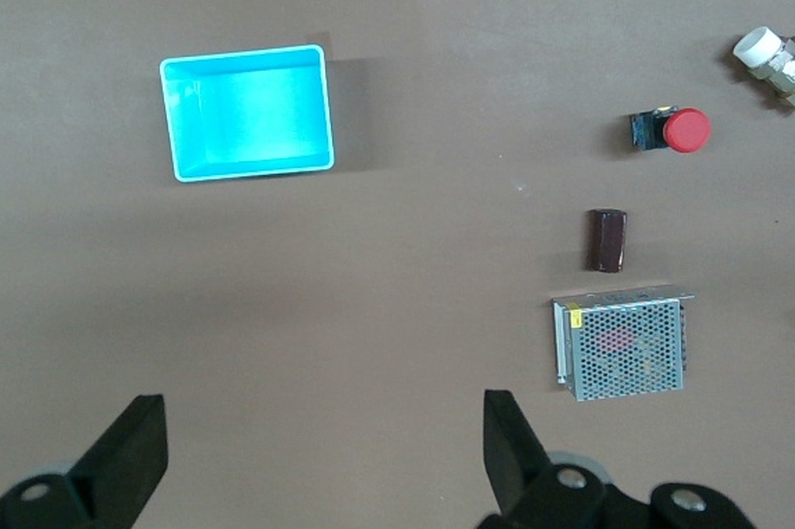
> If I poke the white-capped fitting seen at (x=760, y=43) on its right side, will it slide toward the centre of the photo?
yes
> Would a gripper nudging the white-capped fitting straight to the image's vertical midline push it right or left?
left
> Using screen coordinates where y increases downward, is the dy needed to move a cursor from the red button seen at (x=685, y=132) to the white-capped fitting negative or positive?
negative
